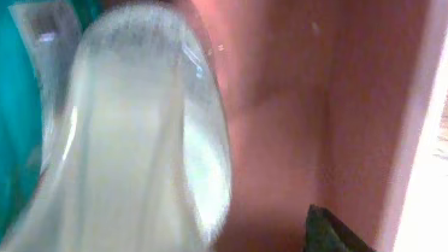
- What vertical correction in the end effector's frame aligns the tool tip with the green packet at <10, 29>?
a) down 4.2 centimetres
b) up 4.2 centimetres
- b
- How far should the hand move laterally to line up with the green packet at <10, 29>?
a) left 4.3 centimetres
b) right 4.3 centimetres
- a
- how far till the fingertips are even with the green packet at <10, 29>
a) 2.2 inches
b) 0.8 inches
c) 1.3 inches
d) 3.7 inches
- c
